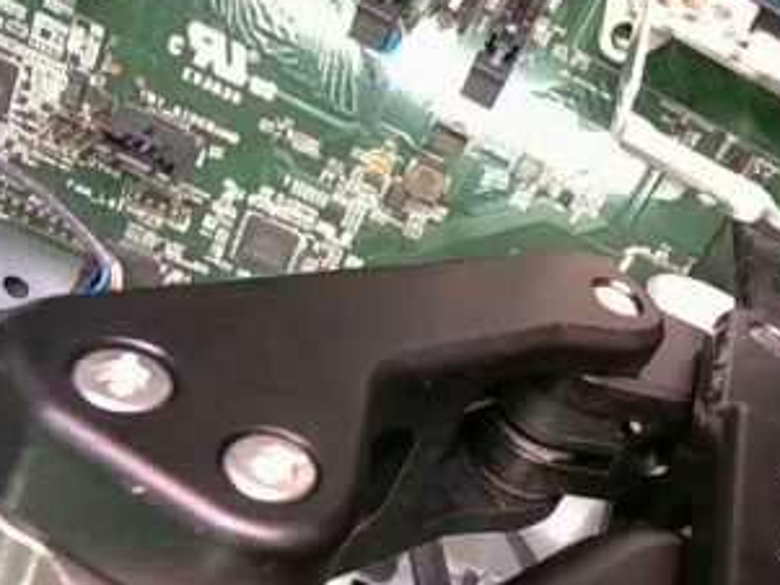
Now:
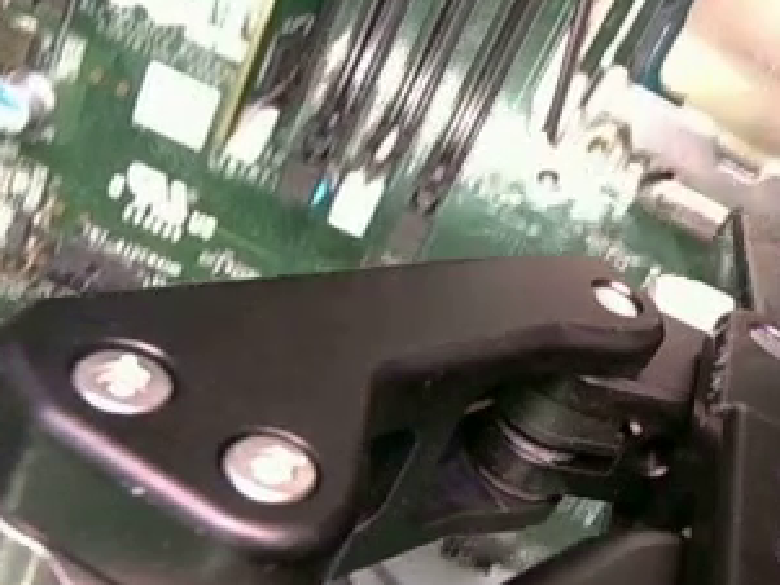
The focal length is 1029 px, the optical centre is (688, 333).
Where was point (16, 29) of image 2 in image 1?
out of view
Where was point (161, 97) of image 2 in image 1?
out of view
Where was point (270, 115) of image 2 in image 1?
out of view
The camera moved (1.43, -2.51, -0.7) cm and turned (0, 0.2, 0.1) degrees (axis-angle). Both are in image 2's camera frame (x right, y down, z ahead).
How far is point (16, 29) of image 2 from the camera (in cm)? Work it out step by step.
Match in image 1: out of view, so can't triangulate
Estimated depth ≈ 17.8 cm
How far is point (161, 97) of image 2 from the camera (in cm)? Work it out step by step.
Match in image 1: out of view, so can't triangulate
Estimated depth ≈ 18.7 cm
